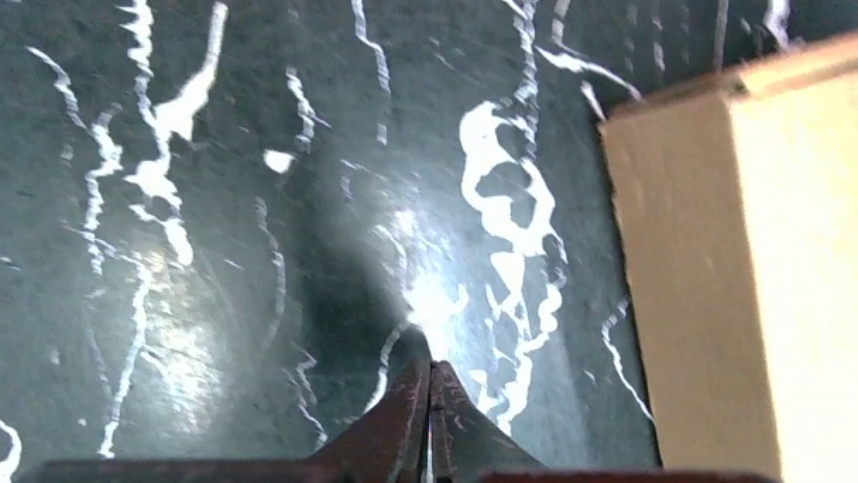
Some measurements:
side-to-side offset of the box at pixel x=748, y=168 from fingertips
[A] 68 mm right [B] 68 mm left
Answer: [A] 68 mm right
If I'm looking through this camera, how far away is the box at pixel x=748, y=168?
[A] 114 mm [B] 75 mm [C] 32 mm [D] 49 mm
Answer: [A] 114 mm
